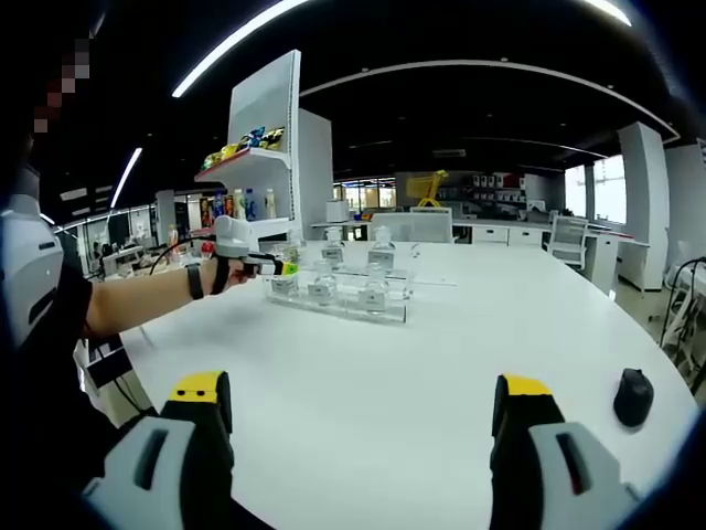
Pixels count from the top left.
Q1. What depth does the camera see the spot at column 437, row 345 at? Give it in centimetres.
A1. 32.1 cm.

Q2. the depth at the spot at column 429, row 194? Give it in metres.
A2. 2.592 m.

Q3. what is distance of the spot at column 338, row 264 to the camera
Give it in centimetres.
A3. 48.0 cm.

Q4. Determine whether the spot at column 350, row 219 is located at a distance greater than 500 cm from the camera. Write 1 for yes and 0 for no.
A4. 0

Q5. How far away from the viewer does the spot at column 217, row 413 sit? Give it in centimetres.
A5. 6.1 cm.

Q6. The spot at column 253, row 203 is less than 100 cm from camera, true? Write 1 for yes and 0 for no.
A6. 0

